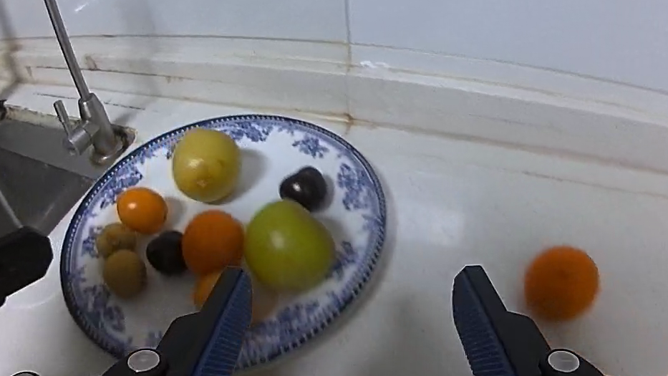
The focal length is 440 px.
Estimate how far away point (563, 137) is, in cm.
30.7
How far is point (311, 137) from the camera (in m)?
0.328
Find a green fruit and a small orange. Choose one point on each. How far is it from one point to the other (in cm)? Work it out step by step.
Green fruit: pixel (288, 253), depth ≈ 21.3 cm
Small orange: pixel (562, 278), depth ≈ 19.8 cm
Gap in the image plane ≈ 13.8 cm
Depth gap = 21.3 - 19.8 = 1.5 cm
Straight-line distance = sqrt(gap in the image plane^2 + depth gap^2) = sqrt(13.8^2 + 1.5^2) = 13.9 cm
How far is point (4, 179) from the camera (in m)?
0.362
